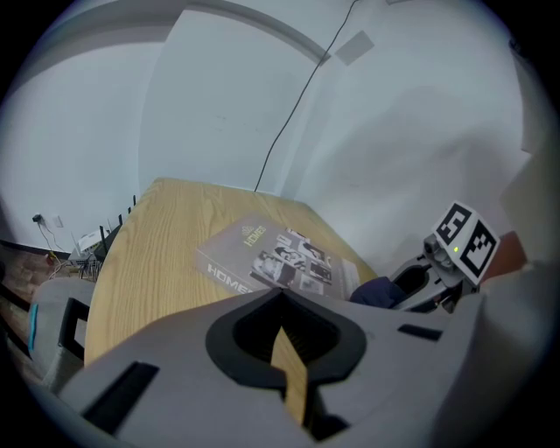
Less than 8 cm between the lens and pixel [263, 277]?
(1) No
(2) Yes
Answer:
1
With pixel [398, 174] as zero, what's the depth of pixel [262, 163]?
(1) 110.3 cm
(2) 56.6 cm
(3) 14.9 cm
(4) 29.0 cm
Answer:
4
Depth ordering question: pixel [191, 208] in front of pixel [255, 108] relative to the camera?
(1) Yes
(2) No
Answer:
1
